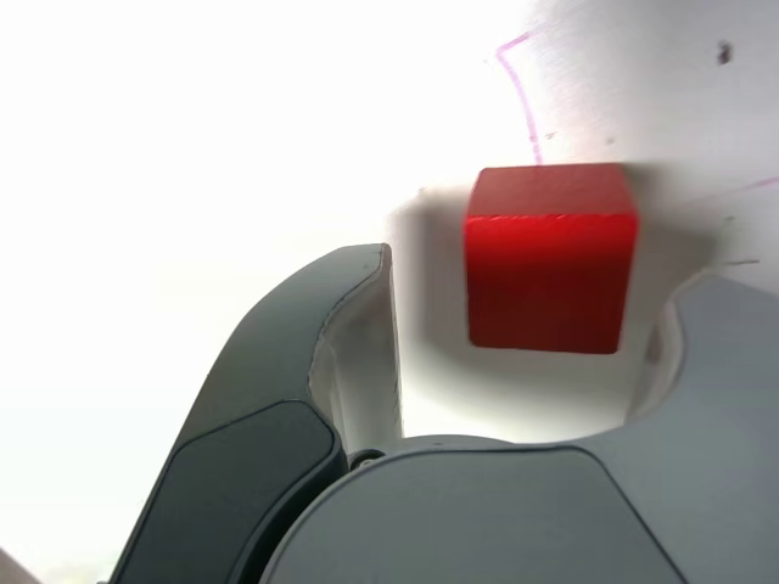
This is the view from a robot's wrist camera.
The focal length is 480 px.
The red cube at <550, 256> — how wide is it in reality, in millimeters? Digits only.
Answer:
38
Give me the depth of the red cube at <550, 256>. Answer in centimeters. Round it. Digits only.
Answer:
11
